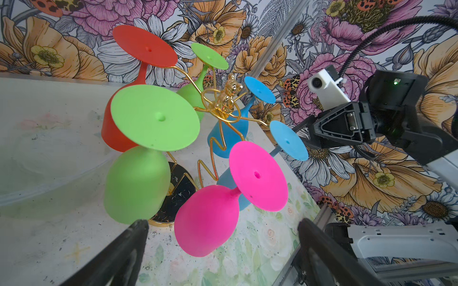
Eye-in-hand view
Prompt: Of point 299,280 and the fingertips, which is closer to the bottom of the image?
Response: Point 299,280 is closer to the bottom edge than the fingertips.

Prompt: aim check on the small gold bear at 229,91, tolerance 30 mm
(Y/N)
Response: N

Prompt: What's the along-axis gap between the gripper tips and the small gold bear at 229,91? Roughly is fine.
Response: 6 in from the fingertips.

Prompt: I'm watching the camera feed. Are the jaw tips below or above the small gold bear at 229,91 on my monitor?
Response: In the picture, the jaw tips are below the small gold bear at 229,91.

